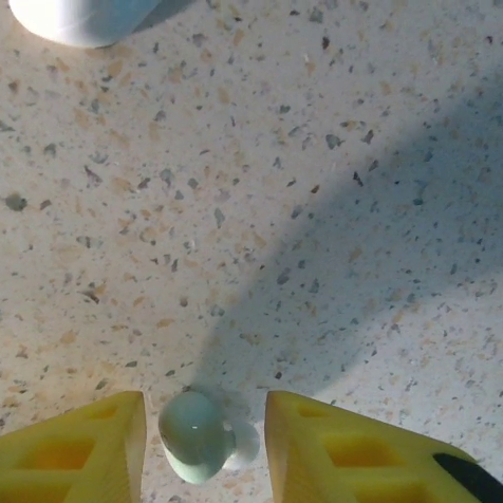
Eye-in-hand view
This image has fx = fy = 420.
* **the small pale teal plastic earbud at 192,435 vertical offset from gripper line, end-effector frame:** down: 8 millimeters
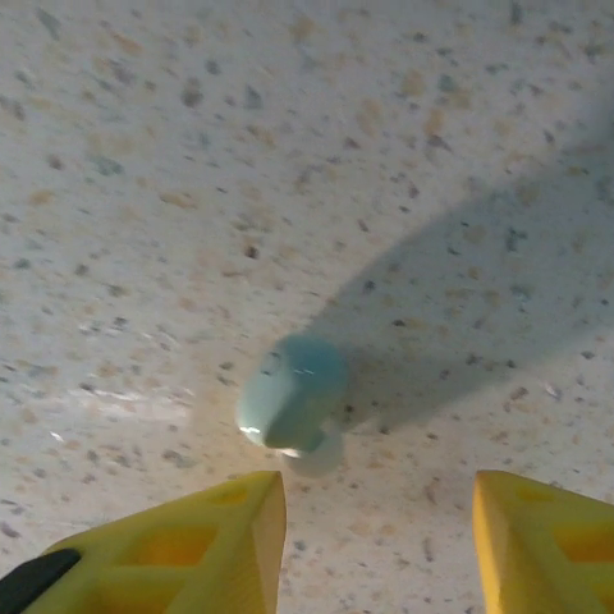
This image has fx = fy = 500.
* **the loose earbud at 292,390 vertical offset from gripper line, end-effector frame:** up: 24 millimeters
